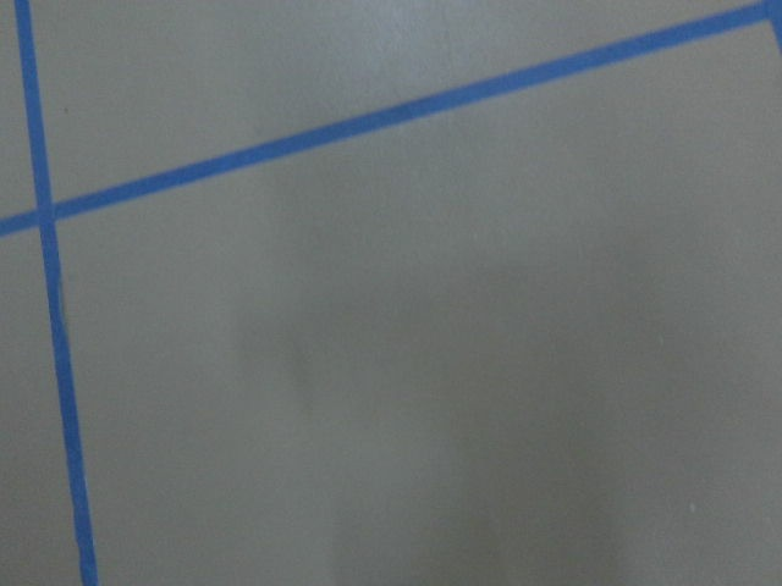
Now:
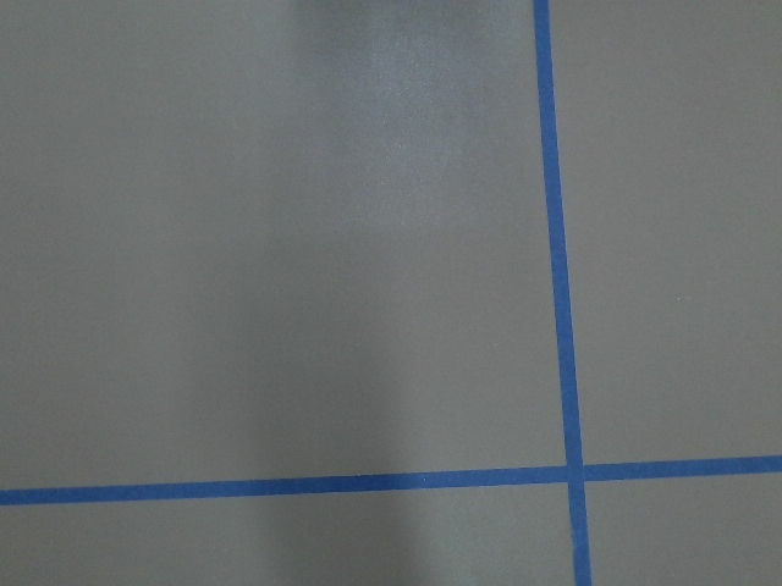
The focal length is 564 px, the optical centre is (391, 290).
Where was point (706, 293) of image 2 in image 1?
out of view
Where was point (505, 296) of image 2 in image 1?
out of view
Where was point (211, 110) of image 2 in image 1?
out of view
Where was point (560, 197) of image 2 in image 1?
out of view
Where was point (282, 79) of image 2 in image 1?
out of view
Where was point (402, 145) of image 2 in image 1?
out of view
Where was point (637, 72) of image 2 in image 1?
out of view
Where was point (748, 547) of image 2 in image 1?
out of view
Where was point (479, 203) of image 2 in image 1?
out of view
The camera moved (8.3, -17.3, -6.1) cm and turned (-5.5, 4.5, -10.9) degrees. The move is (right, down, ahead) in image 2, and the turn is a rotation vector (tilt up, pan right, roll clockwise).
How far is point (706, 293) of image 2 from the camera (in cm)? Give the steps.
Match in image 1: out of view, so can't triangulate
Depth ≈ 35.3 cm
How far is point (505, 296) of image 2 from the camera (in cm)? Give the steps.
Match in image 1: out of view, so can't triangulate
Depth ≈ 35.9 cm
